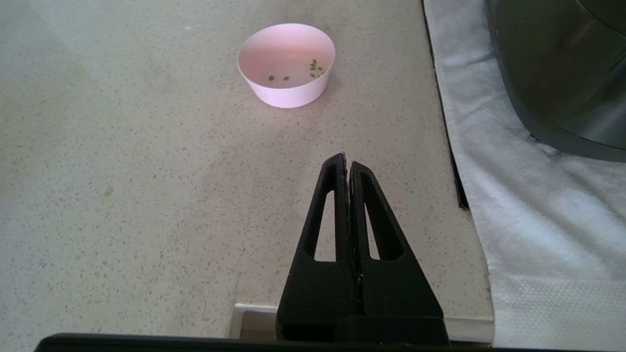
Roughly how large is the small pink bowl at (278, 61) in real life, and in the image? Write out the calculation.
Real size ≈ 12.2 cm
Edge pixels: (239, 50), (328, 77)
Size in the image = sqrt((328 - 239)^2 + (77 - 50)^2) = 93 px
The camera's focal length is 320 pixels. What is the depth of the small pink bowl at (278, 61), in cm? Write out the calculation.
Distance from the camera = focal length * real size / size in the image = 320 * 12.2 / 93 = 42.0 cm
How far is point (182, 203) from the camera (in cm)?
35.1
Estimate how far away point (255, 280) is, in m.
0.305
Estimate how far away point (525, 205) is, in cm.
32.2
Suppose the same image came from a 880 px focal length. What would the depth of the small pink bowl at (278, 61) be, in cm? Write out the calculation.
Distance from the camera = focal length * real size / size in the image = 880 * 12.2 / 93 = 115.4 cm
